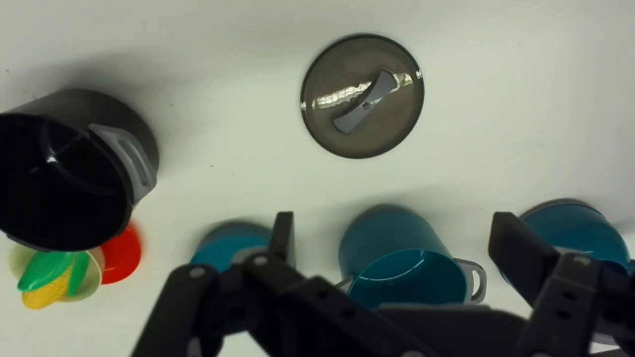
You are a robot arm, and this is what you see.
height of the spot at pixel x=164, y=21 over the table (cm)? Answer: About 0.0 cm.
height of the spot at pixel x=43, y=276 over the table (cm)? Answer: About 5.5 cm.
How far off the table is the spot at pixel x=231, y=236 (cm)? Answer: About 2.5 cm.
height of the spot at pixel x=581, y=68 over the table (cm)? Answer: About 0.0 cm.
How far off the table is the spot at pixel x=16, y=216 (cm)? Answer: About 7.1 cm.
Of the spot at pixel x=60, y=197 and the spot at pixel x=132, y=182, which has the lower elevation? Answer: The spot at pixel x=60, y=197.
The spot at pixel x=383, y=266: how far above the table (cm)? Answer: About 1.6 cm.
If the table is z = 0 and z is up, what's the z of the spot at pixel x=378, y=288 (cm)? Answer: About 2.4 cm.
